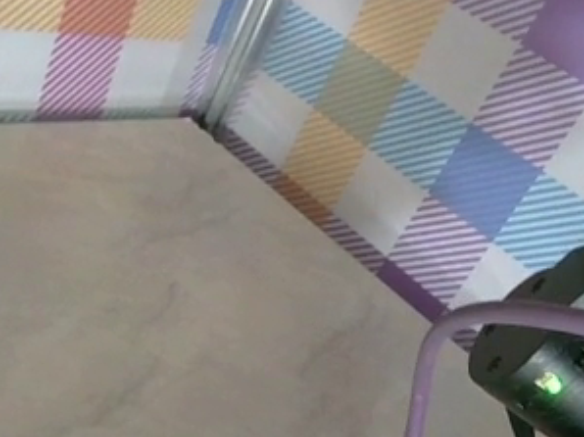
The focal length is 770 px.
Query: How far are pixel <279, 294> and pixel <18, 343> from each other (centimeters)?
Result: My estimate is 25.6 centimeters.
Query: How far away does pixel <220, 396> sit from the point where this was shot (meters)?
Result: Looks like 0.533 meters.
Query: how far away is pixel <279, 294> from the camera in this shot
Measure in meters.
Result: I'd estimate 0.682 meters.
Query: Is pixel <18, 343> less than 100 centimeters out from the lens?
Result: Yes
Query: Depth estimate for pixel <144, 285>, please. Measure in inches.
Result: 23.7 inches, roughly.
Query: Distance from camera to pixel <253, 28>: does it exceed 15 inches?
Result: Yes
